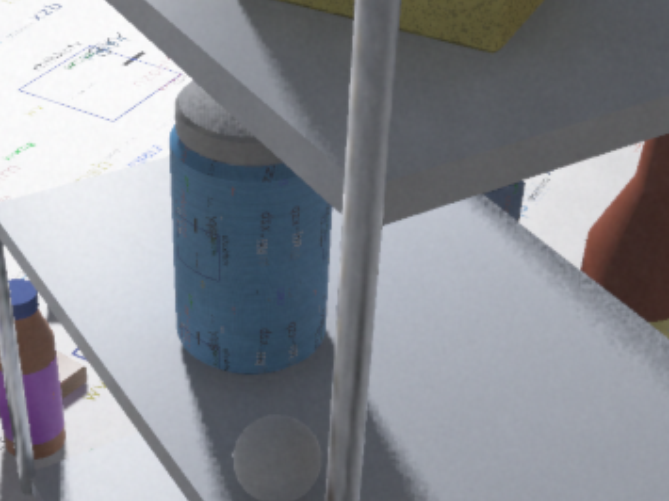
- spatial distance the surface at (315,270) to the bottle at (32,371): 34 centimeters
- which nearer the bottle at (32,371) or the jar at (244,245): the jar
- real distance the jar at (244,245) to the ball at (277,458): 10 centimeters
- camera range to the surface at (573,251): 117 centimeters
